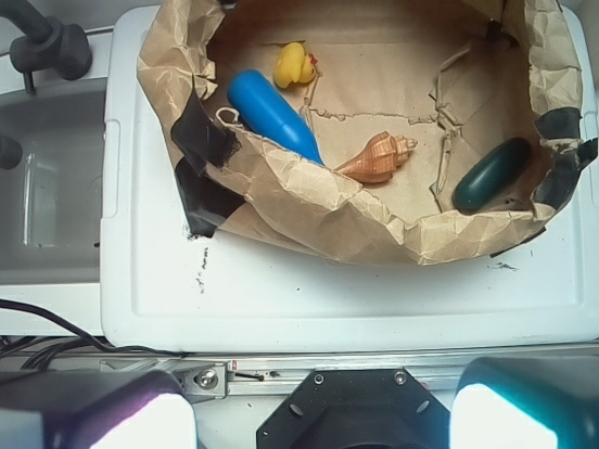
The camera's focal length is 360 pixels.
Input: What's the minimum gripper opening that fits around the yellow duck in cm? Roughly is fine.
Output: 3cm
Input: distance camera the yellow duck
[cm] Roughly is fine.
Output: 28cm
